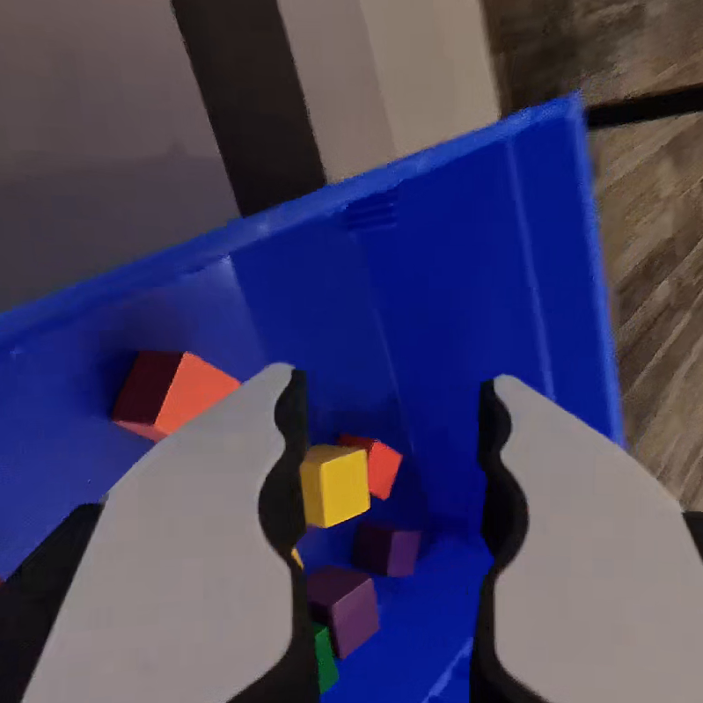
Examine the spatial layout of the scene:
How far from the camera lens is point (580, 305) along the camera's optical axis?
26.2 cm

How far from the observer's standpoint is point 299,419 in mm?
119

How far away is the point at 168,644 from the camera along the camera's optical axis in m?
0.073

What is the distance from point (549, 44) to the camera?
206.7cm

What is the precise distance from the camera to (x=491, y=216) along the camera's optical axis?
0.876 feet

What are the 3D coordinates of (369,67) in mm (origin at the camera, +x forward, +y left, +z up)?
(314, -10, 117)

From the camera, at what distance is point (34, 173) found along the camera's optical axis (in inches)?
8.38

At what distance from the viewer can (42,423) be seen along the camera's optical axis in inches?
8.30

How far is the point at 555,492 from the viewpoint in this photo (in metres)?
0.094

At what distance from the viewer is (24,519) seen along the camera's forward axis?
207 millimetres

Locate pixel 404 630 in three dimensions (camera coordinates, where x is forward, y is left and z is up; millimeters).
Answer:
(306, -25, -128)
